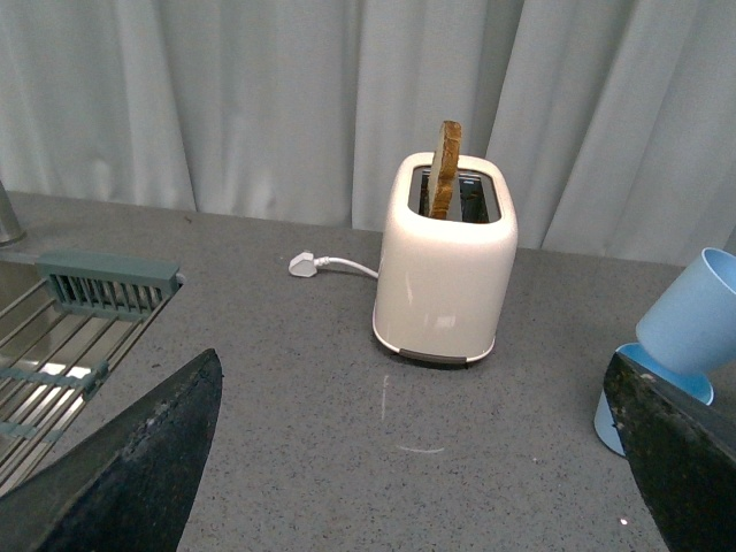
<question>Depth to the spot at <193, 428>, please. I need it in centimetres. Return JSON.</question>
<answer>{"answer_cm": 8.5}</answer>
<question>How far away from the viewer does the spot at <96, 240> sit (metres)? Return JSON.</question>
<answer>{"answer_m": 0.694}</answer>
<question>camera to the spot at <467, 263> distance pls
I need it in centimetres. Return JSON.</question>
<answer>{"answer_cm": 41.9}</answer>
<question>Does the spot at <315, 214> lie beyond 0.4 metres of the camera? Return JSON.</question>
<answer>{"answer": true}</answer>
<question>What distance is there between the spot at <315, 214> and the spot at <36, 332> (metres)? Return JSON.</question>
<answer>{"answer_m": 0.423}</answer>
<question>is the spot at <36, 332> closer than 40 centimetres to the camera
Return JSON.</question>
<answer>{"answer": false}</answer>
